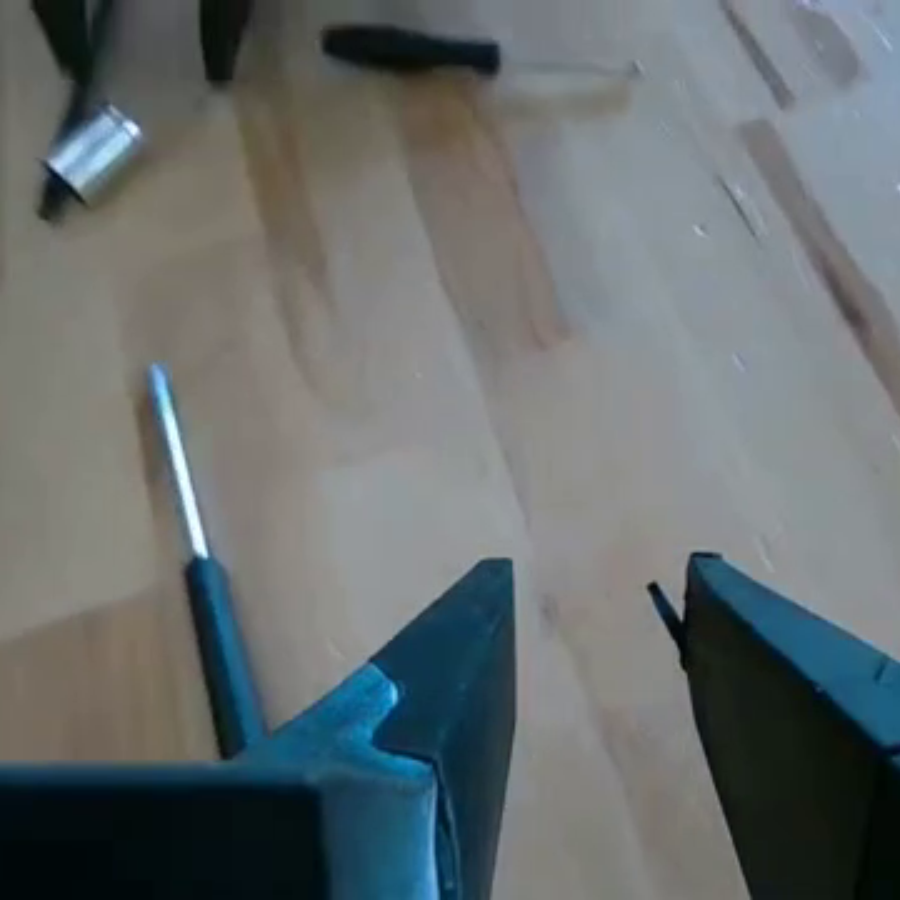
Please report the left/right offset of the blue-handled screwdriver at pixel (x=201, y=563) from the gripper. Measure in inches.
Answer:
left by 3.4
From the camera, how far is the blue-handled screwdriver at pixel (x=201, y=563) (inches)?
Answer:
7.3
